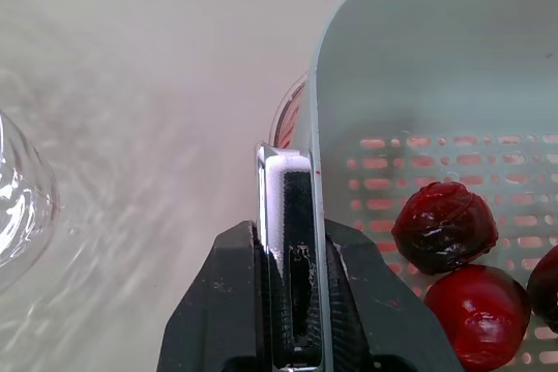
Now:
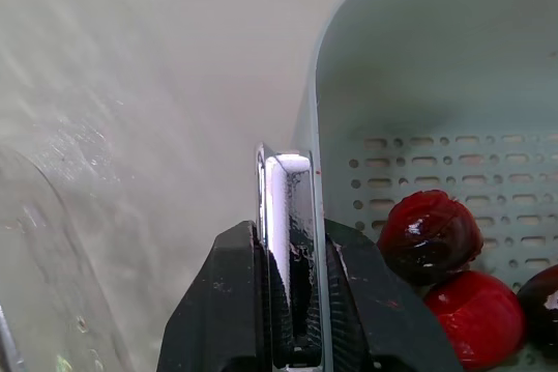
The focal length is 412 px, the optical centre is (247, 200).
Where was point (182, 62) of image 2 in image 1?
out of view
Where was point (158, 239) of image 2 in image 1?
[22, 73]
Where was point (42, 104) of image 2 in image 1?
out of view
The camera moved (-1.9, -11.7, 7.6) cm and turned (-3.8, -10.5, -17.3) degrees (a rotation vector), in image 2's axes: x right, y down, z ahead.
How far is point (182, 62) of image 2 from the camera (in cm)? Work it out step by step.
In image 1: out of view, so can't triangulate
Depth ≈ 15.6 cm
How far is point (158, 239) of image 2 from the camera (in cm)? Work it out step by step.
In image 1: (22, 73)
Lens distortion: small
Without the rotation = (22, 73) rotated by (3.8, 10.5, 17.3) degrees = (155, 5)
Parallax in y = 5 − 239 = -234 px
Pixels from centre = 5 − 200 = -195 px
Depth = (focal length × move down − pixels from centre × move ahead) / parallax = (412 × (-11.7) − (-195) × 7.6) / (-234) = (-4820.4 − (-1482)) / (-234) = -3338.4 / (-234) = 14.3 cm
